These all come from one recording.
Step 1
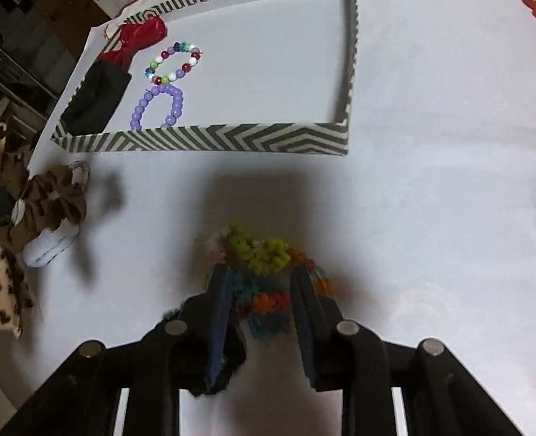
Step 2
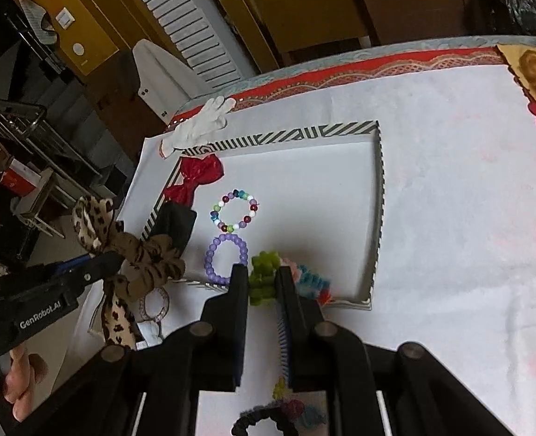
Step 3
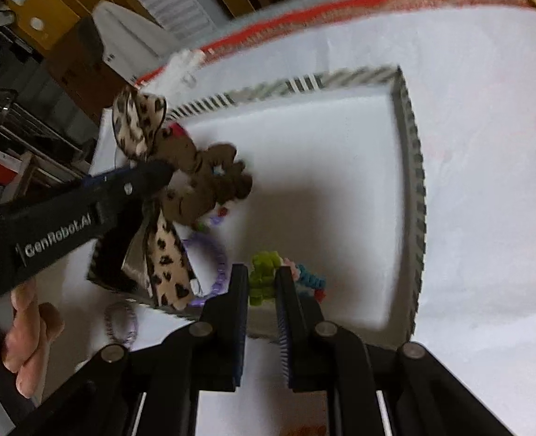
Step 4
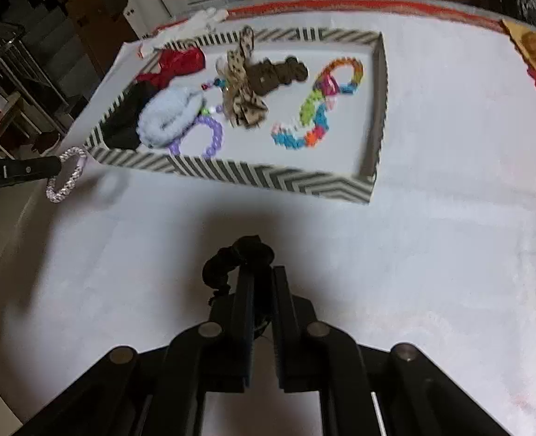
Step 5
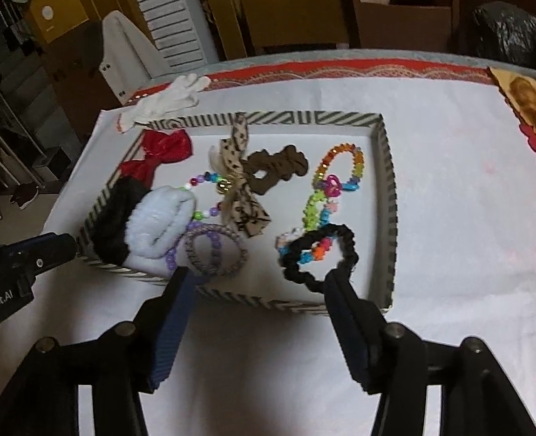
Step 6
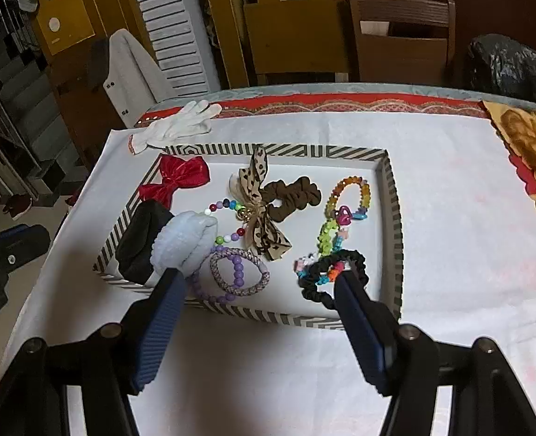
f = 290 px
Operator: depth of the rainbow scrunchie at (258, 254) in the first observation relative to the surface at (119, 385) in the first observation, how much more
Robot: Around 105 millimeters.
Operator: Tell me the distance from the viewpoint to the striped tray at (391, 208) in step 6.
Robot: Around 303 millimeters.
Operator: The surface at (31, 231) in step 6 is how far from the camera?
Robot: Around 128 millimeters.
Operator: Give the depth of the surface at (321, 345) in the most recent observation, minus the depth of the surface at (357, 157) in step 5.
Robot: -63 millimeters.
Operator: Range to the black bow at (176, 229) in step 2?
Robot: Around 386 millimeters.
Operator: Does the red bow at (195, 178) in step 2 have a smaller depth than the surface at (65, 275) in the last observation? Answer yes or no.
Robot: No.
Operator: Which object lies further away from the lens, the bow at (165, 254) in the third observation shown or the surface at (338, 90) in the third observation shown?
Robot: The surface at (338, 90) in the third observation shown.
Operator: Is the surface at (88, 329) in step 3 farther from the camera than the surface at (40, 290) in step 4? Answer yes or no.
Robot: Yes.
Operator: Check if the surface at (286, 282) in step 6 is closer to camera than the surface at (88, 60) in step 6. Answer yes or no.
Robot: Yes.
